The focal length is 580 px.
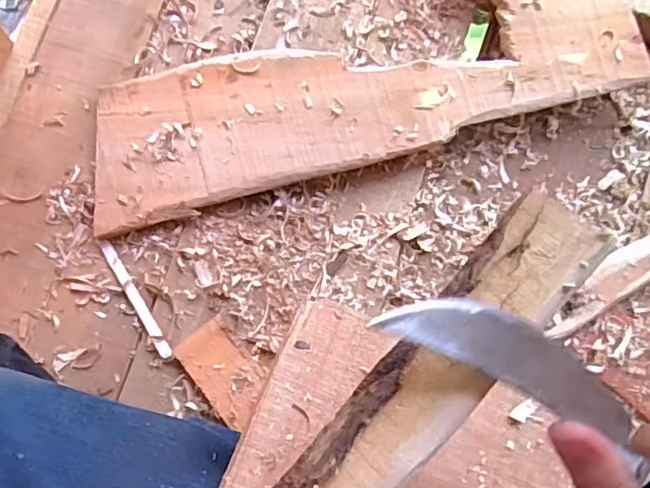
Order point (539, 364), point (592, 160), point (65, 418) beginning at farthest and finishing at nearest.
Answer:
point (592, 160) > point (65, 418) > point (539, 364)

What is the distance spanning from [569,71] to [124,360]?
43.1 cm

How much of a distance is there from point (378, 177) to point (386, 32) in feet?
0.439

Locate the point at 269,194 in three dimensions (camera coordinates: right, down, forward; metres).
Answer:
(-0.047, -0.041, 0.482)

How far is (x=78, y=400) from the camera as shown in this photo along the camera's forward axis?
0.928 ft

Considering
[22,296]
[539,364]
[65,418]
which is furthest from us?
[22,296]

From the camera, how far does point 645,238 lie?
497mm

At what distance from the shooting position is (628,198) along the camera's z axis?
512 millimetres

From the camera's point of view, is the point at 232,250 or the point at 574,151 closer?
the point at 232,250

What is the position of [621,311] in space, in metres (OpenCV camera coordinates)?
(0.240, 0.056, 0.483)

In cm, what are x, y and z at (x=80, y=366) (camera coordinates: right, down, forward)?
(-19.5, 9.8, 44.5)

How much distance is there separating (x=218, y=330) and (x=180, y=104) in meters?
0.188

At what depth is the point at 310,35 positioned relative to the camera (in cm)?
51.7

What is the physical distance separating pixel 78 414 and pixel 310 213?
260 mm

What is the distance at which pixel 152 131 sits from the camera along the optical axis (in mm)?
465

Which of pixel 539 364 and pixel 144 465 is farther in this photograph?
pixel 144 465

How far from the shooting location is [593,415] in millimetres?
206

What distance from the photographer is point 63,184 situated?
1.529ft

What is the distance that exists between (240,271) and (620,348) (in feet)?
1.027

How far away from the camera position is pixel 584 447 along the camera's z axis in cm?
19.8

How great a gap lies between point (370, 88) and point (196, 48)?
6.23 inches

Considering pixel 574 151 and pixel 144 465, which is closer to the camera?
pixel 144 465

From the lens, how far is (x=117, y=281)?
0.459 meters
